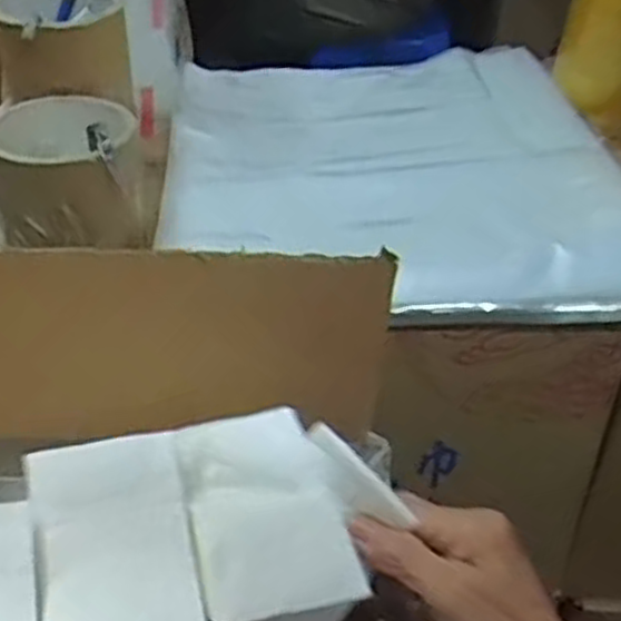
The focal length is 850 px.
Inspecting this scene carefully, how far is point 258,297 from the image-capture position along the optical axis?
0.437 metres

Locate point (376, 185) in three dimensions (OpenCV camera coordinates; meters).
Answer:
(0.049, -0.095, 0.663)

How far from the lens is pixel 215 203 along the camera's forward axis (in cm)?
65.4

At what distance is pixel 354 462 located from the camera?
0.412m

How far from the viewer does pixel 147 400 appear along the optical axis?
471 mm

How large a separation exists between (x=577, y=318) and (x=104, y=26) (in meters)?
0.384

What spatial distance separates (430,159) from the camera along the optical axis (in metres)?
0.681

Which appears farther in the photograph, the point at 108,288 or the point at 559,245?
the point at 559,245

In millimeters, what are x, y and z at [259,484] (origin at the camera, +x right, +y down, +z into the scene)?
(-24, 81, 388)

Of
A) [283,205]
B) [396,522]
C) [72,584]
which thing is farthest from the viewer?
[283,205]

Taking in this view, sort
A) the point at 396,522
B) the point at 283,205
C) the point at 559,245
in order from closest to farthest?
the point at 396,522, the point at 559,245, the point at 283,205

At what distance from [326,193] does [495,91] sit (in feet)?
0.639

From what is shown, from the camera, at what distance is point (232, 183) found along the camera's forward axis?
674 millimetres

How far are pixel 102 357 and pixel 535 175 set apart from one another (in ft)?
1.175

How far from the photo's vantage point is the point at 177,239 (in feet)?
2.078

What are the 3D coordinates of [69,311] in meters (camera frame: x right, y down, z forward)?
(-0.128, 0.000, 0.441)

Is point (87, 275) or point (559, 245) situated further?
point (559, 245)

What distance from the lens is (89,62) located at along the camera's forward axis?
23.95 inches

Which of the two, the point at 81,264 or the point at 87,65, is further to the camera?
the point at 87,65

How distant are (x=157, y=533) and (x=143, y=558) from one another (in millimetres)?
12

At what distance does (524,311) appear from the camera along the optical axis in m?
0.578

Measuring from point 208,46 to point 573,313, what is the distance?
4.139 ft

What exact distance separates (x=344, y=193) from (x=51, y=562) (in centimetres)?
39.0
